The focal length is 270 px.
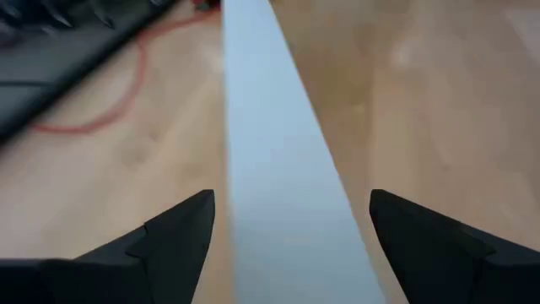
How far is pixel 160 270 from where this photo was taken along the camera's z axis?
0.064m

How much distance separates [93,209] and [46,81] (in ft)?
0.732

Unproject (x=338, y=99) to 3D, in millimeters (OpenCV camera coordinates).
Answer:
(58, -48, 239)

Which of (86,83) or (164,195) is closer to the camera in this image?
(164,195)

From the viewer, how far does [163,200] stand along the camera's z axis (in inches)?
7.67

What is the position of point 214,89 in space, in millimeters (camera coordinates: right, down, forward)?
(-59, -68, 283)

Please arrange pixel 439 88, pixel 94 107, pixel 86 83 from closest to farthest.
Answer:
pixel 439 88, pixel 94 107, pixel 86 83

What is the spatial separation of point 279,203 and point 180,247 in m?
0.050

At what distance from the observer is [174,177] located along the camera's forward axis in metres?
0.208

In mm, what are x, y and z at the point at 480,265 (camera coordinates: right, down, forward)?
(45, 24, 58)

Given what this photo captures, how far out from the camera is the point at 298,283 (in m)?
0.098

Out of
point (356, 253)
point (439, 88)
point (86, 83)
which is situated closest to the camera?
point (356, 253)

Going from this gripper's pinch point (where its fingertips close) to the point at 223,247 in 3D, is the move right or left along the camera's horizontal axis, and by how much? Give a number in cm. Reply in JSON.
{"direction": "left", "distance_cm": 3.9}

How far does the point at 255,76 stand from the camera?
5.97 inches

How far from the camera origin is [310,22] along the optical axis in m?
0.353

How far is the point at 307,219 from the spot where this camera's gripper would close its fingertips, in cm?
0.9

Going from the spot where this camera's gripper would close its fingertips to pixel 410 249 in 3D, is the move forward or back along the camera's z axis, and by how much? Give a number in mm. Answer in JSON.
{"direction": "back", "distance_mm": 28}

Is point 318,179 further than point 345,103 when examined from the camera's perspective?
No

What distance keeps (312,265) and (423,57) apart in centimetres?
24.7

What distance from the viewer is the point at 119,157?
234mm

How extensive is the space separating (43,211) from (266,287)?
0.664 ft

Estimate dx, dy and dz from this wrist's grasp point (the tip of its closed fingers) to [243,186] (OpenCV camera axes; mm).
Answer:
(-23, -5, 10)

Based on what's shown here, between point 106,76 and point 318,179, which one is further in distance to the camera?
point 106,76

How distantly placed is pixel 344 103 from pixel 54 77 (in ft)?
1.119

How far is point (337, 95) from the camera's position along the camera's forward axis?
9.52 inches

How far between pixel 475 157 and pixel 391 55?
0.139 meters

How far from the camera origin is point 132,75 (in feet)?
1.102
